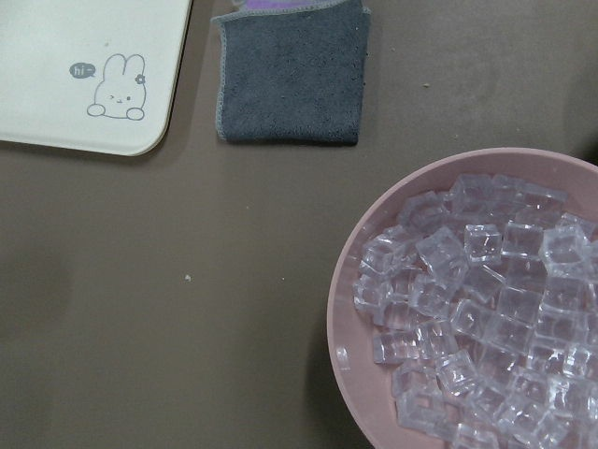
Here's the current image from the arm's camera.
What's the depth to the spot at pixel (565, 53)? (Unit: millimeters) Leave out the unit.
340

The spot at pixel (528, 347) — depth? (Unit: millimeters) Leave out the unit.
272

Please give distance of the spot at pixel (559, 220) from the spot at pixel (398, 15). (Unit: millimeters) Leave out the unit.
216

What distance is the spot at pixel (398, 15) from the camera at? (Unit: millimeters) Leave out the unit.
369

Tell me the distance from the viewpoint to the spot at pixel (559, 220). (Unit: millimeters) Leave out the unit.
271

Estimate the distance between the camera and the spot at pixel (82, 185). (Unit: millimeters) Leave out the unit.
405

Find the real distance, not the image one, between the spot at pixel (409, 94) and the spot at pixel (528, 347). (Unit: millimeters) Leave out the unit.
212

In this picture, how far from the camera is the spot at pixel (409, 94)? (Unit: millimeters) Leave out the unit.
359

